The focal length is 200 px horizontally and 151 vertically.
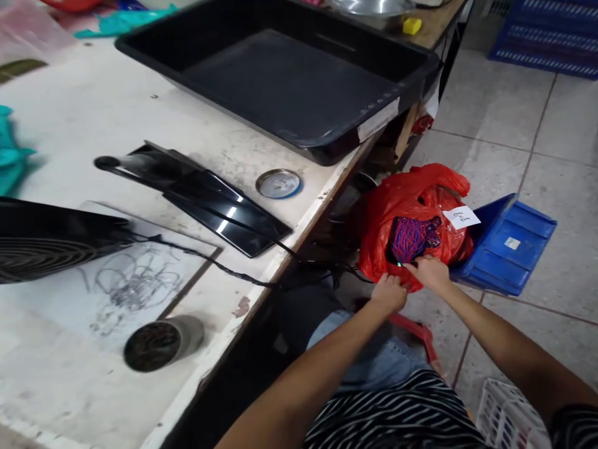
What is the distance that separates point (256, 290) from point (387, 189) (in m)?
0.373

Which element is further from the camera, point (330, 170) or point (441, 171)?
point (441, 171)

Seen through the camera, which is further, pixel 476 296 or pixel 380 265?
pixel 476 296

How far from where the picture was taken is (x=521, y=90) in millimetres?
809

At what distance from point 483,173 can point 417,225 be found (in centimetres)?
86.3

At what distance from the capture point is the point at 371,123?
0.960 ft

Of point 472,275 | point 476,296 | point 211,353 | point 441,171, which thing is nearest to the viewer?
point 211,353

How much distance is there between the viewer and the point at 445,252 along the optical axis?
16.24 inches

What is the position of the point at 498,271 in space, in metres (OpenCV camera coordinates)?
(0.492, 0.163, 0.363)

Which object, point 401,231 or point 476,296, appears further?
point 476,296

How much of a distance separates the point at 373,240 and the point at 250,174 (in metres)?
0.299

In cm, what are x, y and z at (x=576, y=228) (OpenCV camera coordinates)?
(136.0, 2.9, 56.0)

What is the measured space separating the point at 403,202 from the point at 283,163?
0.280m

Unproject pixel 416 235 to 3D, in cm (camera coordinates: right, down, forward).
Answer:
(28.9, 3.9, 44.6)

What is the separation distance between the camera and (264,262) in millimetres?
320

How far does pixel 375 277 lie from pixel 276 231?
0.283 m

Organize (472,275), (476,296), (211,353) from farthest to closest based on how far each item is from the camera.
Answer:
1. (476,296)
2. (472,275)
3. (211,353)

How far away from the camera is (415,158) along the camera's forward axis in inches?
38.80

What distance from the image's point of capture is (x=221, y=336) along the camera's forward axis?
1.008 feet

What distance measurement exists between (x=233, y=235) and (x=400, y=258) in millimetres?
377

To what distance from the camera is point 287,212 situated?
1.098 ft

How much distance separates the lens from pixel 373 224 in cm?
45.6

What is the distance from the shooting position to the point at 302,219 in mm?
320
